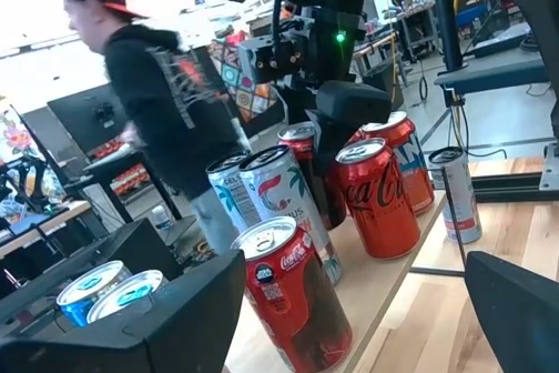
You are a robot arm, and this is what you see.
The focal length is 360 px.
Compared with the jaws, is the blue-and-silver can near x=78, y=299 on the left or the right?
Left.
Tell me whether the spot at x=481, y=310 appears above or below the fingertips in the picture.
Below.
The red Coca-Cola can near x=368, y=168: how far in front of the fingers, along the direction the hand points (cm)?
24.3 centimetres.
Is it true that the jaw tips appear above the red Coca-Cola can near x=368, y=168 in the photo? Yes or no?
No.
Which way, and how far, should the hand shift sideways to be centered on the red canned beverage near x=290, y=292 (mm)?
35 millimetres to the left.
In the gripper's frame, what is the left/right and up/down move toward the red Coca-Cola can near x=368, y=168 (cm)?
3.2 centimetres to the right, 3.2 centimetres down.
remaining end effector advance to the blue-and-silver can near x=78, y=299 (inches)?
5.0 inches.
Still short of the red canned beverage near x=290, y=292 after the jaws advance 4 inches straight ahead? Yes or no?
Yes.
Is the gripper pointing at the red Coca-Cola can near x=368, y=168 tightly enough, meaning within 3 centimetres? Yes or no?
No.
